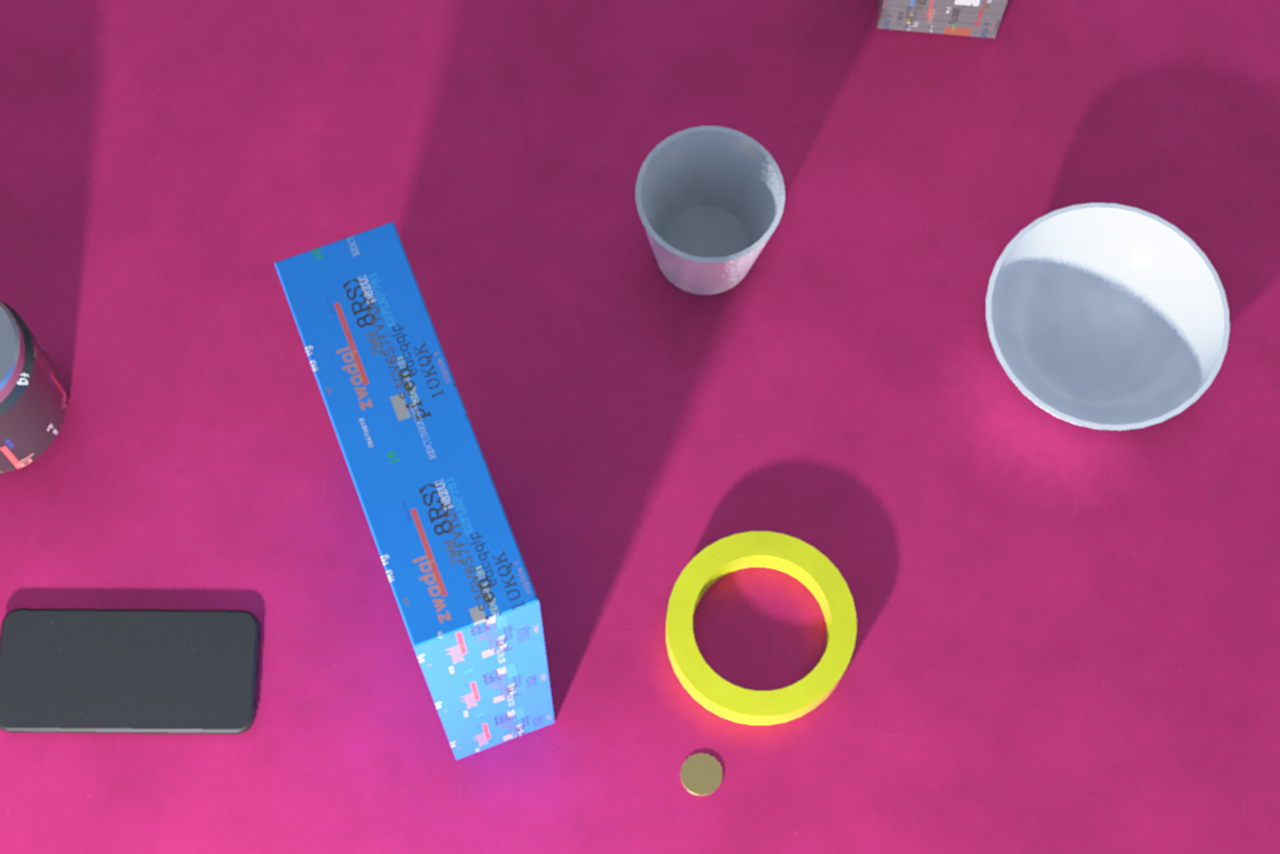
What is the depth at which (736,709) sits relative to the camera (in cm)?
120.4

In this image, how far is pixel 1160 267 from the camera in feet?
4.241

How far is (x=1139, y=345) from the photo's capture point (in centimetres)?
129.5

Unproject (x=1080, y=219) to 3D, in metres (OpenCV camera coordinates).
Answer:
(0.253, -0.119, 1.286)

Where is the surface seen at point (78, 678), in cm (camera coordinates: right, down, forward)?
(-30.7, 13.7, 122.1)

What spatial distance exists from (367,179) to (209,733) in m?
0.340

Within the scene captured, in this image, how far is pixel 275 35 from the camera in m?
1.356

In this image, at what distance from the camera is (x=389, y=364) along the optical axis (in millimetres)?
996

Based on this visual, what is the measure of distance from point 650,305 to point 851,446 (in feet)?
0.470

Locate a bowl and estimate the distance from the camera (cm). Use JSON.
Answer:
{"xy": [1107, 316], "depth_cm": 130.0}

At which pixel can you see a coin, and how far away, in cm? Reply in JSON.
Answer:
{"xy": [701, 774], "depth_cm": 121.5}

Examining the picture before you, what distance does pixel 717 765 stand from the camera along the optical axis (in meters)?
1.216

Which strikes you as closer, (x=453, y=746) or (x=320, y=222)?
(x=453, y=746)

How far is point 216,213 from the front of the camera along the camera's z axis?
1.318 metres

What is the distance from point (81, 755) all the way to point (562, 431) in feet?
1.049

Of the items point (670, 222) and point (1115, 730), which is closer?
point (1115, 730)

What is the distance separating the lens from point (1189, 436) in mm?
1282

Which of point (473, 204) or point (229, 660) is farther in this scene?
point (473, 204)

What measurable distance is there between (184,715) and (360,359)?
31.3cm
